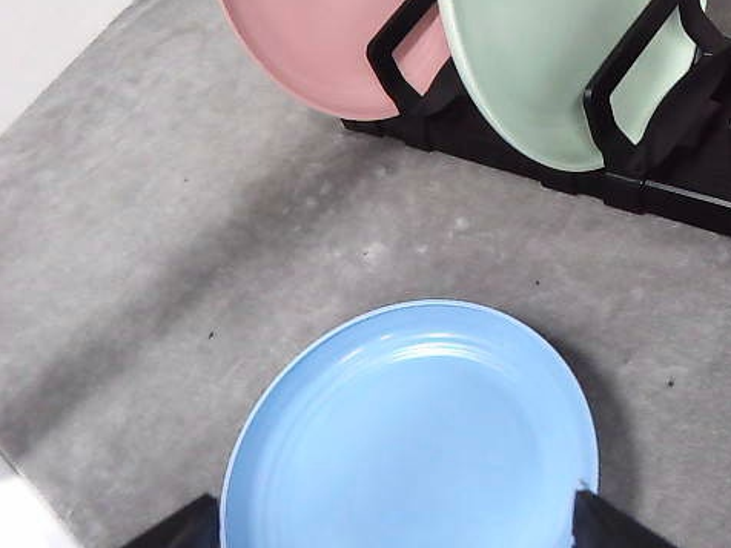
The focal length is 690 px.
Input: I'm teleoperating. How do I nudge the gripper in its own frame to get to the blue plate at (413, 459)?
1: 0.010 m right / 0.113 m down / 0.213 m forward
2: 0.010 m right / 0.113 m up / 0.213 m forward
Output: 1
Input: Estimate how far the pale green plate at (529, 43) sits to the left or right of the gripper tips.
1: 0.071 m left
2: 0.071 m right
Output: 2
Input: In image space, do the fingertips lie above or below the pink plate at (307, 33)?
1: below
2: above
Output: 1
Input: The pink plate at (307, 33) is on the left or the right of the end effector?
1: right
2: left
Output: 2
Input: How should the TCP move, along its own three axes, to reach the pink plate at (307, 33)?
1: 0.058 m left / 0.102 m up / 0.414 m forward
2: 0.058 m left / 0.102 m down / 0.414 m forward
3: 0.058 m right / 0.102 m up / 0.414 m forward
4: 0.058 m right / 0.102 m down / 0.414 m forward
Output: 1
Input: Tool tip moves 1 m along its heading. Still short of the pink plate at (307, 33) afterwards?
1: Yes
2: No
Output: 2
